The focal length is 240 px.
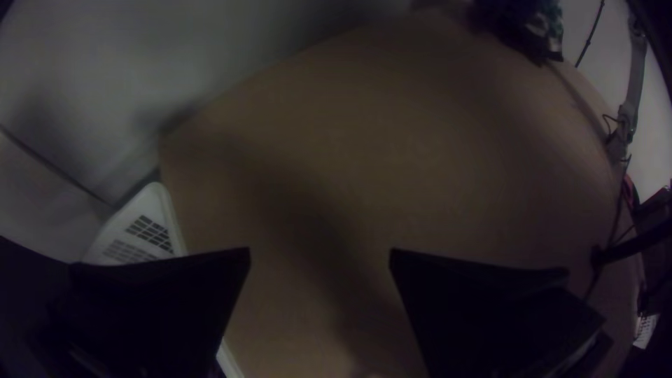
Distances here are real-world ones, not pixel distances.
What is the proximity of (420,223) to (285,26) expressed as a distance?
0.590m

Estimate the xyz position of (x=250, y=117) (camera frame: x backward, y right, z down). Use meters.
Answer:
(-0.433, -0.131, -0.144)

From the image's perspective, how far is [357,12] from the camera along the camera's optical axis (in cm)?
58.5

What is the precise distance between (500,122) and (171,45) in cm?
72.2

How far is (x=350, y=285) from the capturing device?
0.938 ft

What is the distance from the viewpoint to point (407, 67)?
419 mm

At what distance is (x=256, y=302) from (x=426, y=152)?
32.9 cm

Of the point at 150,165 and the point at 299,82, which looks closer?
the point at 299,82

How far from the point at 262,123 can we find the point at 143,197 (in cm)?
29.6

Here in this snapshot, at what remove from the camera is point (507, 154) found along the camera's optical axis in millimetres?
309

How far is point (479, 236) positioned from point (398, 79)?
0.316 meters

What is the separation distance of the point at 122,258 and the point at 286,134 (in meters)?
0.551

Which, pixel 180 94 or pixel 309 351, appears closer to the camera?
pixel 309 351

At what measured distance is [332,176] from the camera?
0.351 meters

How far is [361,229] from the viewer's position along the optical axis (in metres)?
0.313

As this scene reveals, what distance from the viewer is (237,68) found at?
573mm

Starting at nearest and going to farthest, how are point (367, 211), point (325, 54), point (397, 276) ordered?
point (397, 276)
point (367, 211)
point (325, 54)

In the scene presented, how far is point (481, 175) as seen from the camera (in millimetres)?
307

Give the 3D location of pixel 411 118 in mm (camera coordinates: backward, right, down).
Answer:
(-367, 155, -125)

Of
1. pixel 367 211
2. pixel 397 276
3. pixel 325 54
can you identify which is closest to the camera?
pixel 397 276

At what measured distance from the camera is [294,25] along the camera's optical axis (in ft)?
1.783

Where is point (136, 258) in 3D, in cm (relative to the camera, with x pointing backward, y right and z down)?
(-50.7, -50.3, 17.9)
